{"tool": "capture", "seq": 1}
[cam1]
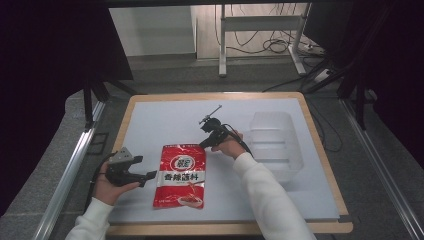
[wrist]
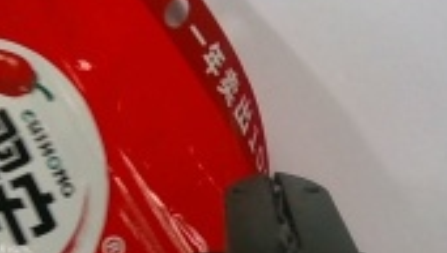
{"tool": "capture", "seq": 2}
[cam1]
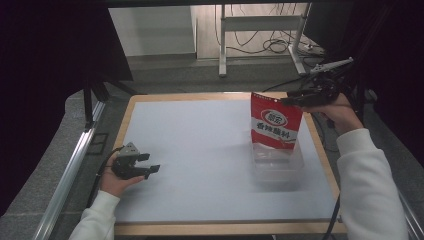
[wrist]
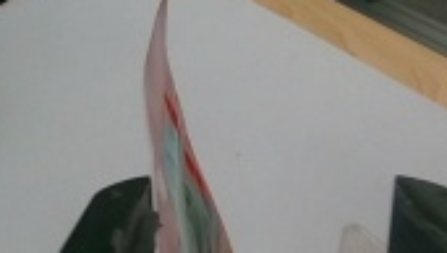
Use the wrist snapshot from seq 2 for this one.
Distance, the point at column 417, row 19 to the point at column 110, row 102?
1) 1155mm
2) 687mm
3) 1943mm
1) 1155mm
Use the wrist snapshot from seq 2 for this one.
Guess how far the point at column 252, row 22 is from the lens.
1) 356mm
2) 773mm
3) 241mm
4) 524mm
4) 524mm
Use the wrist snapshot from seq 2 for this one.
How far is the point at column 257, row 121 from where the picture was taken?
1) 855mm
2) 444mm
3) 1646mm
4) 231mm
2) 444mm
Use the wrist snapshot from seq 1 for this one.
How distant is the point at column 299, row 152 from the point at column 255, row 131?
13mm
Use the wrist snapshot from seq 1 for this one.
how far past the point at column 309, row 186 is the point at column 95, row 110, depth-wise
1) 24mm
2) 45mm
2) 45mm
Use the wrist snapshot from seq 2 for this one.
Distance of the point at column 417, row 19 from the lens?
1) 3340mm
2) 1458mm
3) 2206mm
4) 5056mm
2) 1458mm
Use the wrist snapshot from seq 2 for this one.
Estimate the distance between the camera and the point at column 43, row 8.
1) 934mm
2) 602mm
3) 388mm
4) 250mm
2) 602mm
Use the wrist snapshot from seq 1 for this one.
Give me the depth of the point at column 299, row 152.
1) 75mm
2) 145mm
2) 145mm
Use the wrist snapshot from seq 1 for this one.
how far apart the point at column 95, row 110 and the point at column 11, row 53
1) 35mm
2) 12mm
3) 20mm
1) 35mm
